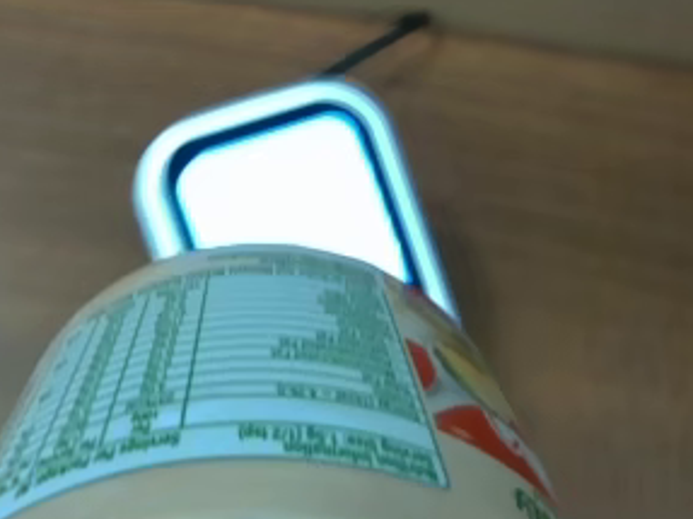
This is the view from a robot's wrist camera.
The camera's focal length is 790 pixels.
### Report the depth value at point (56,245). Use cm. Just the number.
32.4

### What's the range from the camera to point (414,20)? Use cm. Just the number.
38.9

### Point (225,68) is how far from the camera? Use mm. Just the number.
370

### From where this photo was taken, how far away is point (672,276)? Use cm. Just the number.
36.1

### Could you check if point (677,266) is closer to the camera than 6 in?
no

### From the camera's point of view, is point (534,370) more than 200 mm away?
yes

